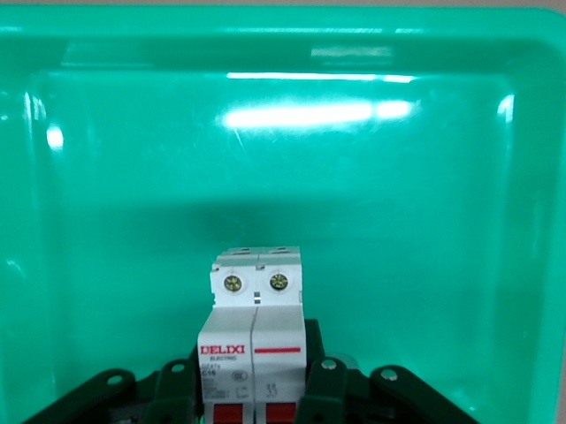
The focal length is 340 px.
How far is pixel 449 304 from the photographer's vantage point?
21.9 centimetres

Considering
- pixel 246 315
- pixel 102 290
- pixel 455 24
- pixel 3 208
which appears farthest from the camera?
pixel 102 290

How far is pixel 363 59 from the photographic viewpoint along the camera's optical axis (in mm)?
188

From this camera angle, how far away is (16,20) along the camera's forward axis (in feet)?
0.535

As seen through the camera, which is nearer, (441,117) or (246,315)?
(246,315)

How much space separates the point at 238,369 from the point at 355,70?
0.550 feet

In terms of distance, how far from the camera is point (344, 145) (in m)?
0.205

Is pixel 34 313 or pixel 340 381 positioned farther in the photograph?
pixel 34 313

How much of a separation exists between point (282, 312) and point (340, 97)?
0.132 m

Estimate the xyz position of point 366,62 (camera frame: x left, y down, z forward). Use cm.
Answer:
(-4.5, -8.4, 18.9)

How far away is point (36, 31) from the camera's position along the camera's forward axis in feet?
0.554

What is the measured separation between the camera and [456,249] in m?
0.214

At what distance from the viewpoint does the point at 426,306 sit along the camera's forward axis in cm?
22.0

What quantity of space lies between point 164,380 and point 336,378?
55mm

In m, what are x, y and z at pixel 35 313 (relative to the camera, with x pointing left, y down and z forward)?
(0.156, 0.063, 0.212)

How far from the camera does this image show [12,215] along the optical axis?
19.7 cm

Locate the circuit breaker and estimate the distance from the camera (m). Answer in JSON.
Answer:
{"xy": [256, 327], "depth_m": 0.118}

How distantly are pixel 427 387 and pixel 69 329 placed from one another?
0.220 metres
